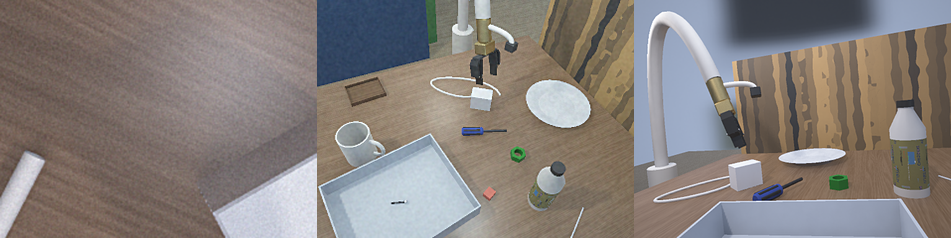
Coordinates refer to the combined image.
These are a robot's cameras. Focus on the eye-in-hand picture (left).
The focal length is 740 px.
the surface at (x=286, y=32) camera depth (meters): 0.212
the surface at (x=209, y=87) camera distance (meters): 0.212
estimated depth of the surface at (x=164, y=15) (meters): 0.211
